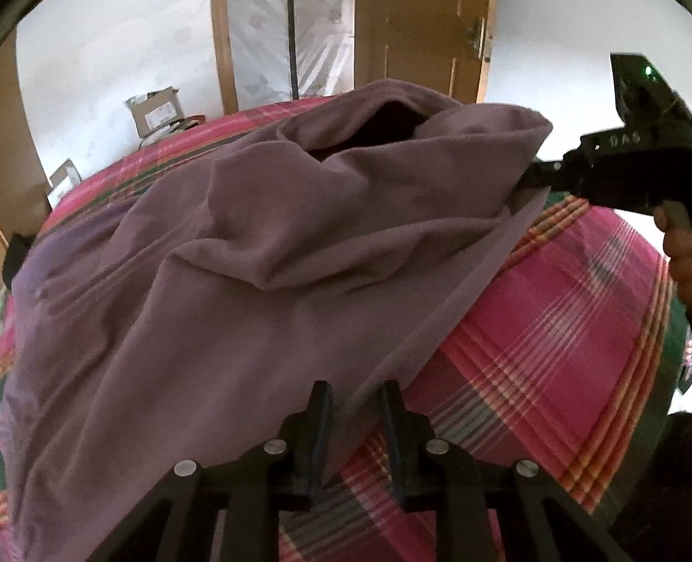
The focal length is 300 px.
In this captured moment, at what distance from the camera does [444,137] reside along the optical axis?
0.163m

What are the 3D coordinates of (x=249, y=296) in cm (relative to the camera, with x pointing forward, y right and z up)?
(15.8, -5.3, -0.8)

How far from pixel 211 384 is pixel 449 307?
0.414ft

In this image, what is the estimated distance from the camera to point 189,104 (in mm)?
1051

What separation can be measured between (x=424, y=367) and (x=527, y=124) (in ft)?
0.630

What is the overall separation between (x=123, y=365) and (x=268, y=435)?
8.9 cm

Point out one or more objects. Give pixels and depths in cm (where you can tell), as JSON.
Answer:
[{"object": "purple garment", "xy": [263, 262], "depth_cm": 15.0}, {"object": "wooden door", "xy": [418, 34]}]

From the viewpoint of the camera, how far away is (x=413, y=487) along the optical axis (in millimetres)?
60

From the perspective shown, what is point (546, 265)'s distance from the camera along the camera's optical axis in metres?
0.192

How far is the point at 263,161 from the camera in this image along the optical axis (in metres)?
0.156

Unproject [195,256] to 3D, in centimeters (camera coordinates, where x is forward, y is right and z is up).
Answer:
(16.1, -8.9, 1.6)

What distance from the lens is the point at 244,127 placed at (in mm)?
440

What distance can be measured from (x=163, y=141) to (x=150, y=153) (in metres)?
0.062

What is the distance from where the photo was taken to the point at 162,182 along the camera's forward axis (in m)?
0.229

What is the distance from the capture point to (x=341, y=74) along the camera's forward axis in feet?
5.146

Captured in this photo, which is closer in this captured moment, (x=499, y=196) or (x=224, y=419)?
(x=224, y=419)

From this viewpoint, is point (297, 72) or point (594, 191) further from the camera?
point (297, 72)

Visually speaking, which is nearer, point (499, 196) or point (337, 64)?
point (499, 196)
